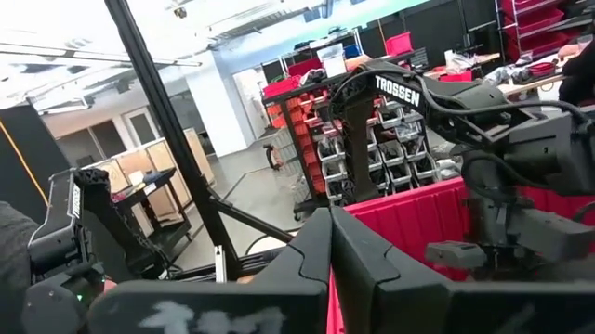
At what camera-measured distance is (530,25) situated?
397.8cm

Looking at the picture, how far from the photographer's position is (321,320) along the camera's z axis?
0.036m

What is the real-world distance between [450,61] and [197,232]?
3.137 meters

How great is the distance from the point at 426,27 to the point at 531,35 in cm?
132.7

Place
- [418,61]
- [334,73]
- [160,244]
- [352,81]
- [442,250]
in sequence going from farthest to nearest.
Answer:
1. [418,61]
2. [160,244]
3. [334,73]
4. [352,81]
5. [442,250]

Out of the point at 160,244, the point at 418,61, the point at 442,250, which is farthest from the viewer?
the point at 418,61

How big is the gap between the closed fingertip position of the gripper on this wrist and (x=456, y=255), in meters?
0.255

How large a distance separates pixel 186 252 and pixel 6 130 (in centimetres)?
176.8

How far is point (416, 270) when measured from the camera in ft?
0.201

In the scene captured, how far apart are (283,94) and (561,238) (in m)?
2.378

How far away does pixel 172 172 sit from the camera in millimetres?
3313

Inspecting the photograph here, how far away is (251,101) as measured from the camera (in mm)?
5687

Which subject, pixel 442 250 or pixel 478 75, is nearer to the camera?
pixel 442 250

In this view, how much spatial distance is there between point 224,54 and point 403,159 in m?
4.269

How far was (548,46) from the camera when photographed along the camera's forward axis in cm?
399.5

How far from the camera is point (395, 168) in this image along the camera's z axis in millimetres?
2351

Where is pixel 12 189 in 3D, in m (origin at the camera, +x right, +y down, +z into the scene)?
(-1.822, 0.132, 1.895)

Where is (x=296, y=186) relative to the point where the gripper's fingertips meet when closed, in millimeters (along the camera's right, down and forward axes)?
(-38, 160, 3059)

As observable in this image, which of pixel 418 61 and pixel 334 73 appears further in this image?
pixel 418 61

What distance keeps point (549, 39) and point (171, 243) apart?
5.334 metres

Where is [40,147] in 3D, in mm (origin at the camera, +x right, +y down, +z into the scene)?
(-1820, -149, 2095)

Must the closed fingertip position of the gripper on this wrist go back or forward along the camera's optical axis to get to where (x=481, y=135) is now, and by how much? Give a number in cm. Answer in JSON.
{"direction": "forward", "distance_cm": 21.7}

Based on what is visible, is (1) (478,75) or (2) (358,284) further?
(1) (478,75)

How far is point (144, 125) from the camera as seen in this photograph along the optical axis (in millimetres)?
4905

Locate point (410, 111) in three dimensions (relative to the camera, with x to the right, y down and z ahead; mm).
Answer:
(816, -419, 2192)

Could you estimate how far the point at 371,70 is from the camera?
0.471 metres

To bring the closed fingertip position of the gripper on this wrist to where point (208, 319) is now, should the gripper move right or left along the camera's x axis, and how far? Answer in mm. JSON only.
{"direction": "left", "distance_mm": 21}
